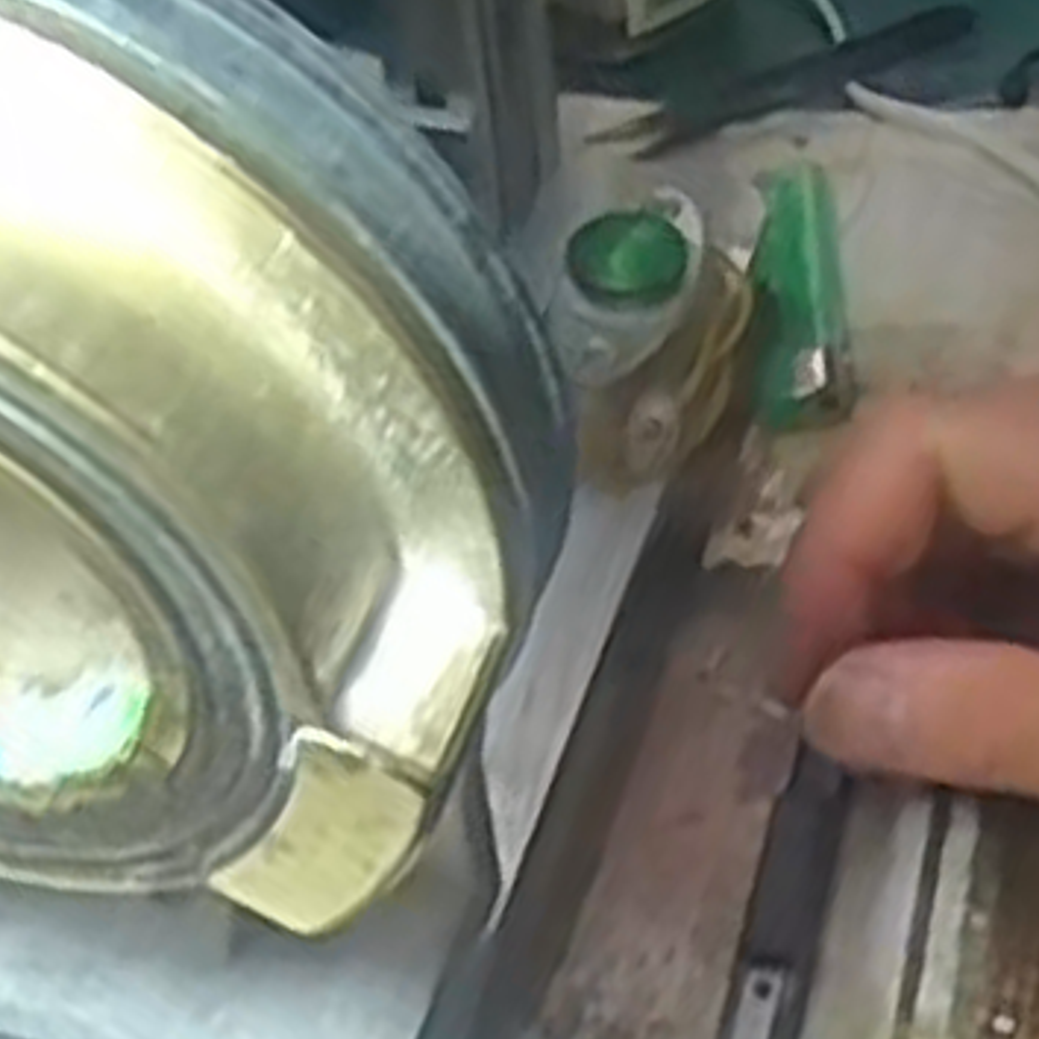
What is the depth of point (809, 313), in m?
0.43
